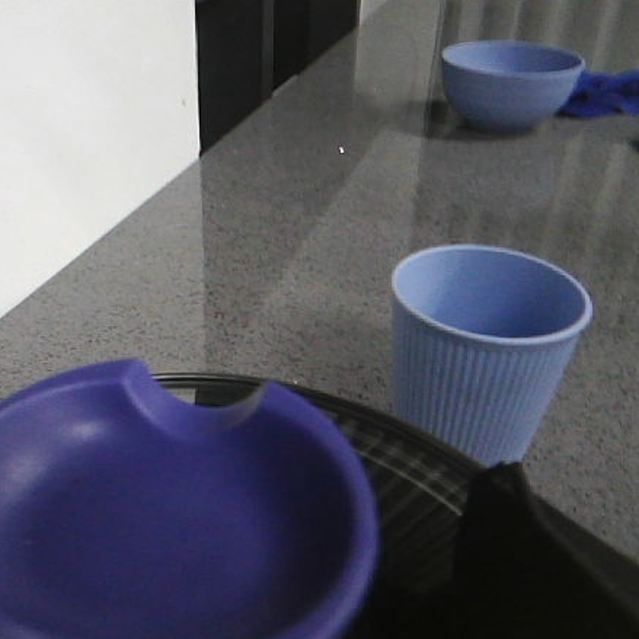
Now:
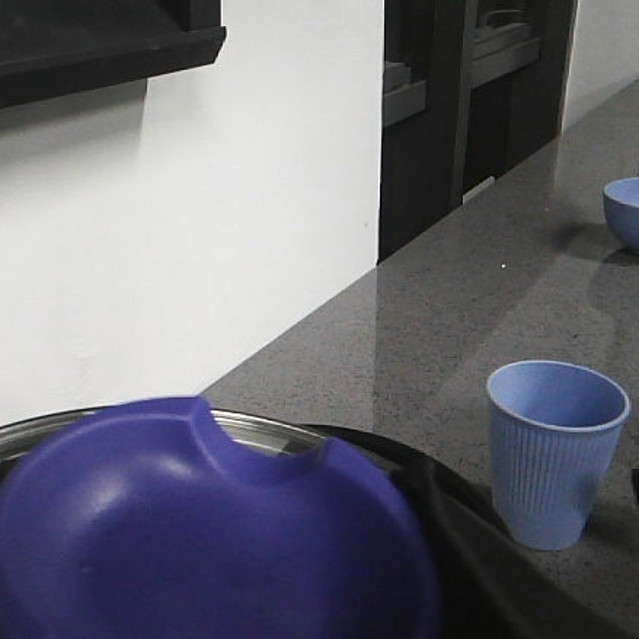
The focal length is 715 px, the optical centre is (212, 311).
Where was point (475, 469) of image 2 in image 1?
[358, 401]
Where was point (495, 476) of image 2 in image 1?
[402, 410]
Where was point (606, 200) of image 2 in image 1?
[444, 68]
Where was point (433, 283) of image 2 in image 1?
[267, 173]
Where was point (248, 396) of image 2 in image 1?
[47, 335]
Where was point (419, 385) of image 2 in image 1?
[272, 297]
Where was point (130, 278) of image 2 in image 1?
out of view
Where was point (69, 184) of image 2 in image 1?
out of view
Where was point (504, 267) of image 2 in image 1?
[343, 151]
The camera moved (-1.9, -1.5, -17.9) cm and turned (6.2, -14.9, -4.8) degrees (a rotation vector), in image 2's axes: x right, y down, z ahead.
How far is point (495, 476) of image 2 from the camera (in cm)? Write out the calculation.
Same point in image 1: (402, 410)
Lens distortion: small
With the camera's turn undone = (402, 410) rotated by (-6.2, 14.9, 4.8) degrees = (615, 533)
Parallax in x = 615 - 495 = 120 px
Pixels from centre = 615 - 212 = 403 px
Depth = (focal length × move right - pixels from centre × move ahead) / parallax = (715 × (-1.9) - 403 × (-17.9)) / 120 = (-1358.5 - (-7213.7)) / 120 = 5855.2 / 120 = 48.8 cm
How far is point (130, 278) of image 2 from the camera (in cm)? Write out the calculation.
Same point in image 1: out of view, so can't triangulate
Estimated depth ≈ 57.0 cm
